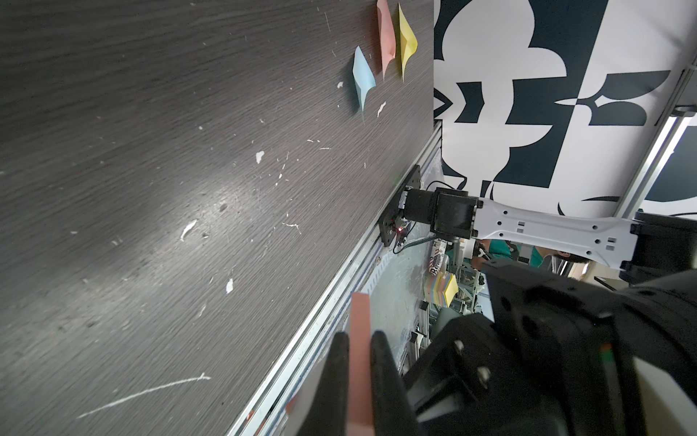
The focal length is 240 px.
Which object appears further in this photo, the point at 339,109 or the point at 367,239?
the point at 367,239

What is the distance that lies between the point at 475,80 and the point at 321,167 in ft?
1.749

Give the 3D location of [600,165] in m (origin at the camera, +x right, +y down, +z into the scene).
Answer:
(0.583, -0.097, 0.576)

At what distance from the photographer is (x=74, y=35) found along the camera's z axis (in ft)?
0.366

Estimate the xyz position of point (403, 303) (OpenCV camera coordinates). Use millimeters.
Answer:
(130, 235, 657)

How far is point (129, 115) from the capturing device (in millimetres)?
132

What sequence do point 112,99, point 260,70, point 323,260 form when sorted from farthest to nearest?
1. point 323,260
2. point 260,70
3. point 112,99

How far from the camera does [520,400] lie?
0.271ft

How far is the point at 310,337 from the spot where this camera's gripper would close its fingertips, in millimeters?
250

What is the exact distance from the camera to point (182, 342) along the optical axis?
0.177 metres

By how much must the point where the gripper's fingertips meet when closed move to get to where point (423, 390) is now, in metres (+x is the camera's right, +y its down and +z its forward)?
(0.033, 0.031, 0.023)

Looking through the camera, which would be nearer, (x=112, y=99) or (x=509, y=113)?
(x=112, y=99)

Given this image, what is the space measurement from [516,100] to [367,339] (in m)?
0.694

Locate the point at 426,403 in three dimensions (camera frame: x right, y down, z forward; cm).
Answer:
(3.5, 8.8, 11.8)

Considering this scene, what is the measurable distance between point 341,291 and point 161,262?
0.246 meters

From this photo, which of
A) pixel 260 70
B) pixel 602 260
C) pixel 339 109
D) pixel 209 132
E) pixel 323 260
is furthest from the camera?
pixel 602 260

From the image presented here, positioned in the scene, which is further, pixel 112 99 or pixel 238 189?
pixel 238 189

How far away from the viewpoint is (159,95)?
0.465 feet

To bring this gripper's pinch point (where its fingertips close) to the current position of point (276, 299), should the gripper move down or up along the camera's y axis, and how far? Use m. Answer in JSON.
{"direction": "down", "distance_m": 0.037}

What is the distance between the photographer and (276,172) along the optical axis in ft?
0.738

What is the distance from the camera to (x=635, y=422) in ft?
0.255

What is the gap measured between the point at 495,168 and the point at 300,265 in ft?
2.141

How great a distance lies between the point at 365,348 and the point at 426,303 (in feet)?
2.817

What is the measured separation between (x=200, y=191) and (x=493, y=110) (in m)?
0.683

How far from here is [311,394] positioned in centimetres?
9.3

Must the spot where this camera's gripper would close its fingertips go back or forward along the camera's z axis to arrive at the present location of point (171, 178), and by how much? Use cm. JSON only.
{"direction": "forward", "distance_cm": 5.9}

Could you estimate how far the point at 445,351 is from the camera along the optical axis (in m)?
0.124
